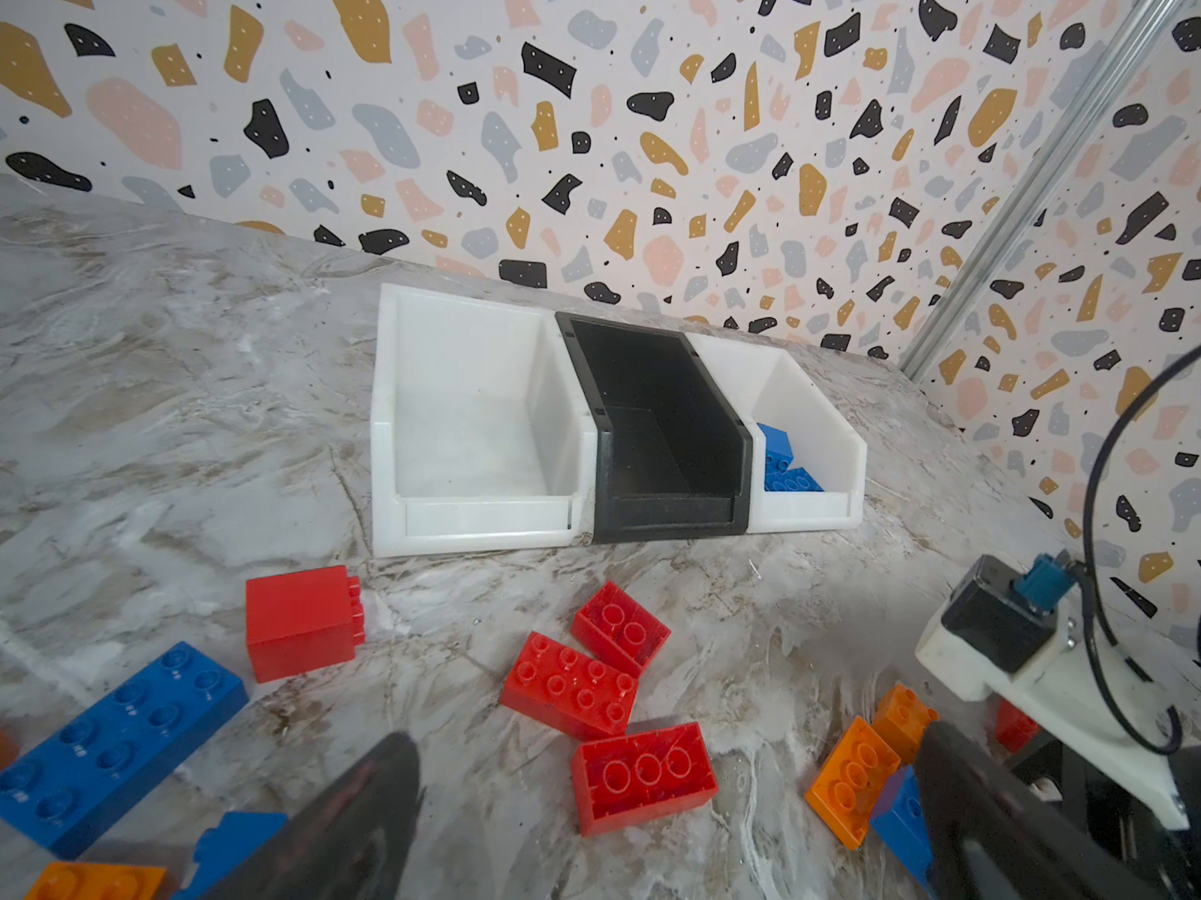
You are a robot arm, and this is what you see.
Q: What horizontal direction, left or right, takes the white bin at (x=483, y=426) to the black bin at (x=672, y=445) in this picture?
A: Right
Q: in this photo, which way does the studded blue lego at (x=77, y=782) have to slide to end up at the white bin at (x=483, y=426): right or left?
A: Right
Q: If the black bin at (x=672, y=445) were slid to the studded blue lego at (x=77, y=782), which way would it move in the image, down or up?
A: Down
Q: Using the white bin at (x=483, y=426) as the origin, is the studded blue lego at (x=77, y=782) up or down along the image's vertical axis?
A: Down
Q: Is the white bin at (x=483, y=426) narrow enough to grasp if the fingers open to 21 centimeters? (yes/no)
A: Yes
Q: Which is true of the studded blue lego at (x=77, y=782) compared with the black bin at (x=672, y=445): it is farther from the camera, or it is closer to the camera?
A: Closer
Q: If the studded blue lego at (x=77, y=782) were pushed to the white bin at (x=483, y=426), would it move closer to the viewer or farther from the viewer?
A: Farther
